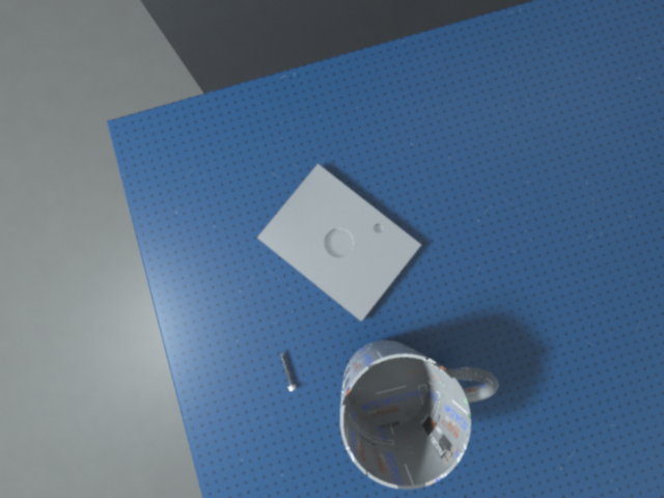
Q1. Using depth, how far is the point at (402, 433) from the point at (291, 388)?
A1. 102 millimetres

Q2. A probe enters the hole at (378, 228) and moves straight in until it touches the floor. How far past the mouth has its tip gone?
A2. 6 millimetres

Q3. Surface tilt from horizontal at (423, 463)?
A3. 87°

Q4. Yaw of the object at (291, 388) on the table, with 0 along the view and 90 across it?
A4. 18°

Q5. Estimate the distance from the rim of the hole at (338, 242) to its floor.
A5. 5 millimetres

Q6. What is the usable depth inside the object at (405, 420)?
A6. 86 millimetres

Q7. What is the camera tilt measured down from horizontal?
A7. 85°

